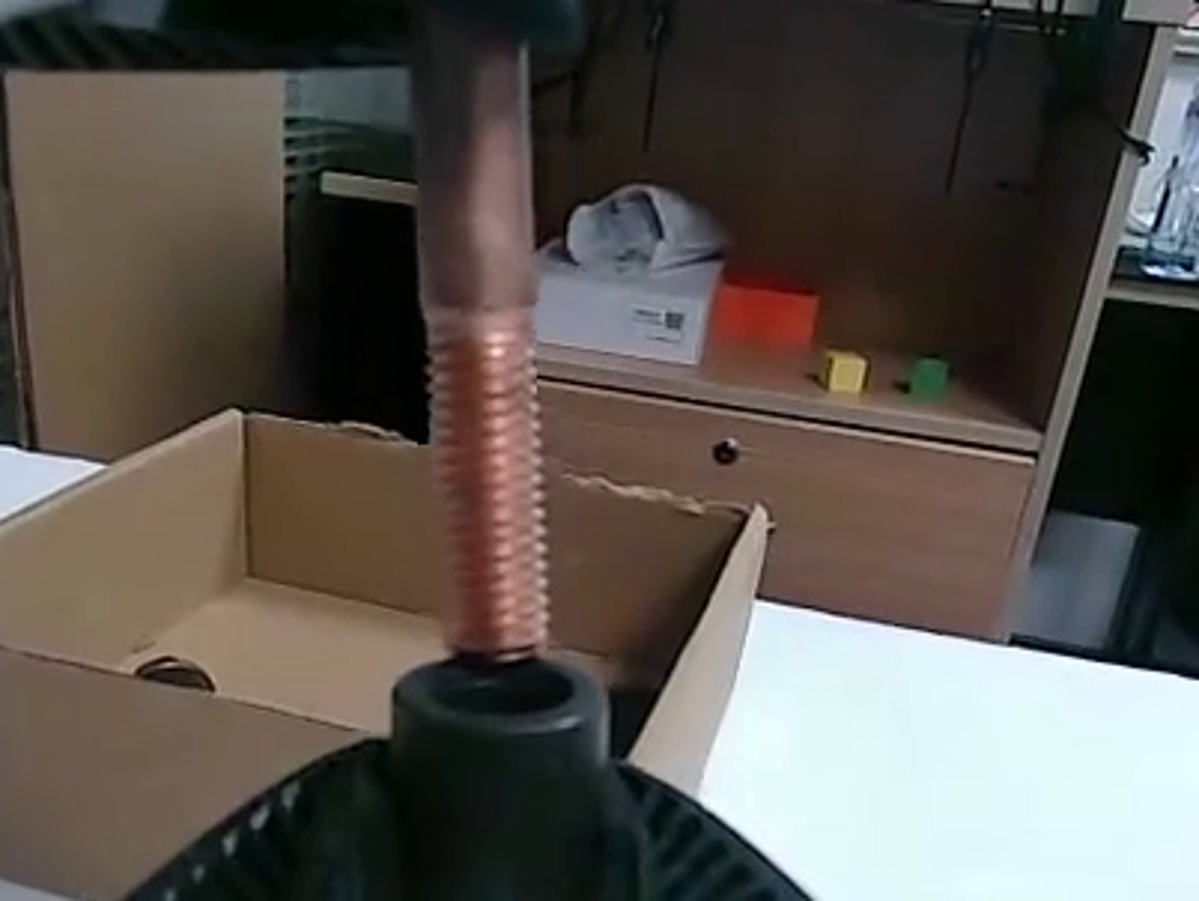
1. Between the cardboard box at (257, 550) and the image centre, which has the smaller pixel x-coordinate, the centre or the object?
the object
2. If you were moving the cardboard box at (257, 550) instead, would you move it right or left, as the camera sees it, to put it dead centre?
right
